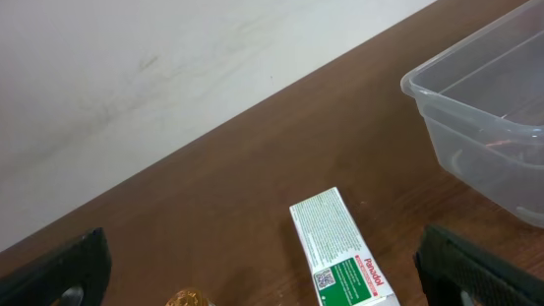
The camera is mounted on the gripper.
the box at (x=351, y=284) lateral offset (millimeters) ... 61 to the right
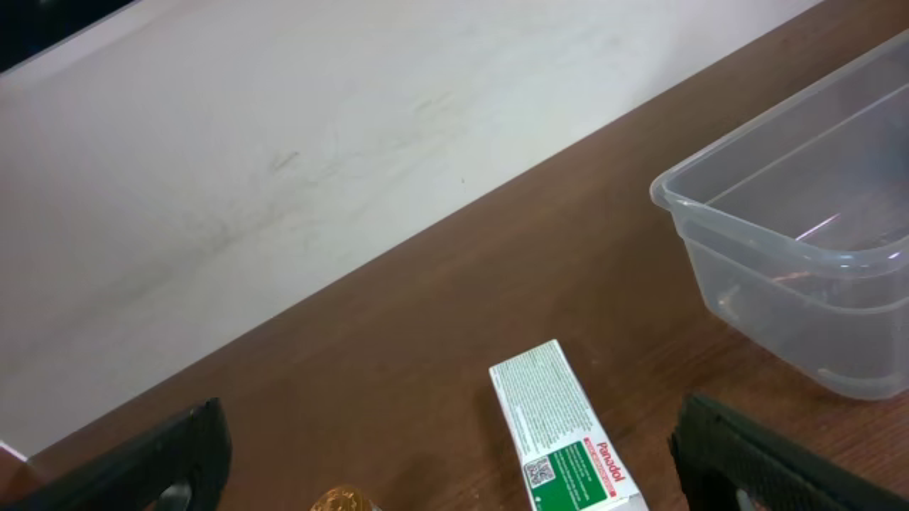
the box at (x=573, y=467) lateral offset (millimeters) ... 60 to the right
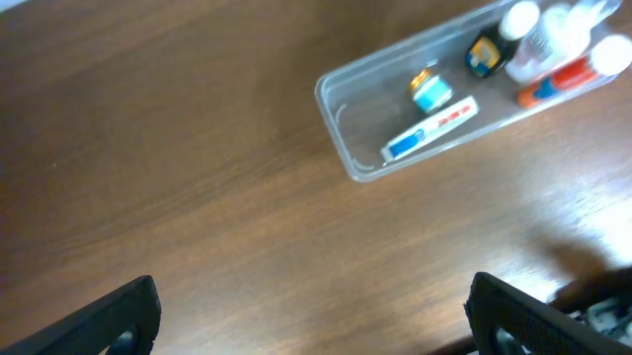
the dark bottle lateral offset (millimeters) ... 212 to the right
